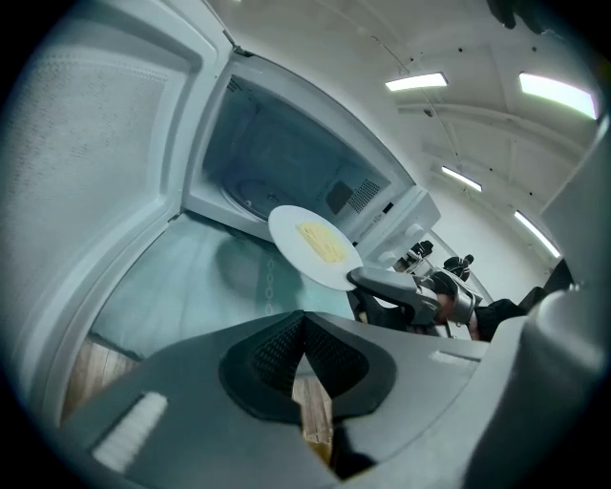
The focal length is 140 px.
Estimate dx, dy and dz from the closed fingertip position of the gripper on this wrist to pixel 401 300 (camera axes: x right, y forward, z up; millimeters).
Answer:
(98, 25, -11)

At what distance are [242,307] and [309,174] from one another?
1.277 feet

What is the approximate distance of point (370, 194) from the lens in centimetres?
24.9

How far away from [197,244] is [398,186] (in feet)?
1.099

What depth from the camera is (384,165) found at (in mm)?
193

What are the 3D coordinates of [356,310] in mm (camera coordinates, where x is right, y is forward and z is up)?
(65, 167, -87)

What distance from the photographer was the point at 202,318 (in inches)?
4.87

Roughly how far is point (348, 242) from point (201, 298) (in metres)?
0.223

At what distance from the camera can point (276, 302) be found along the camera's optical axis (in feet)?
0.643

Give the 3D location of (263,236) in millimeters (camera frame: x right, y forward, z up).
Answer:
(-78, 259, 11)

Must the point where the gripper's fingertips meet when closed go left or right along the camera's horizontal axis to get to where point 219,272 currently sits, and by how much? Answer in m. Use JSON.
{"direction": "left", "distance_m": 0.123}

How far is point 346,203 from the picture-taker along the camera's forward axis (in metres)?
0.311

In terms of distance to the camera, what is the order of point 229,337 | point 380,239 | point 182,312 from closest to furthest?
point 229,337 → point 182,312 → point 380,239

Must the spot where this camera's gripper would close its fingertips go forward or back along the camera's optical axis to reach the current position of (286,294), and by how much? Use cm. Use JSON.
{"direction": "forward", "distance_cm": 10.6}

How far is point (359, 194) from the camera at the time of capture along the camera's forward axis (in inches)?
10.99

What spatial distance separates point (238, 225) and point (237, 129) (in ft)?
0.845

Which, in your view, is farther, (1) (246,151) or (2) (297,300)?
(1) (246,151)

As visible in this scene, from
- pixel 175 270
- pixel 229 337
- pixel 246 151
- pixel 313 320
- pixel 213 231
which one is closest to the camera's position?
pixel 229 337

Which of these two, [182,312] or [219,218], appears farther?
[219,218]

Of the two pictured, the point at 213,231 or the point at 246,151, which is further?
the point at 246,151

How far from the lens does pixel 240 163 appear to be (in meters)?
0.349

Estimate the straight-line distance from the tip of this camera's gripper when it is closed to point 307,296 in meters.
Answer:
0.139

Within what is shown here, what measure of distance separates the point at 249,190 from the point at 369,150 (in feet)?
0.799

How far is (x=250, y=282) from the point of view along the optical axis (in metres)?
0.194

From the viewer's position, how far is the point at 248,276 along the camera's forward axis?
0.651ft

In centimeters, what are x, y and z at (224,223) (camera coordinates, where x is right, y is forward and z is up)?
(-13.8, 22.7, 3.1)

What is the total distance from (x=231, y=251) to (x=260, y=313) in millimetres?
105
